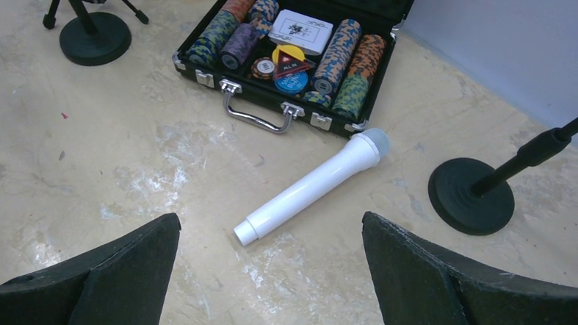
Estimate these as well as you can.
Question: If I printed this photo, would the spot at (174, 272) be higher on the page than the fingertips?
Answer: No.

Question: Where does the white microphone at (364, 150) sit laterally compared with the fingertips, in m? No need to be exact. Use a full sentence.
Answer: The off-center distance of the white microphone at (364, 150) from the gripper centerline is 0.12 m to the right.

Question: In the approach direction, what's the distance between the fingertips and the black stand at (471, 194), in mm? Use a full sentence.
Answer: The approach-axis offset between the TCP and the black stand at (471, 194) is 188 mm.

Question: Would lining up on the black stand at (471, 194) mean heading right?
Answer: Yes.

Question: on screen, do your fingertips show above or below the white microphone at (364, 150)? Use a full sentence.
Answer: The fingertips appear below the white microphone at (364, 150) in the picture.

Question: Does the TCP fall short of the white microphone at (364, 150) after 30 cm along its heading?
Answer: No.

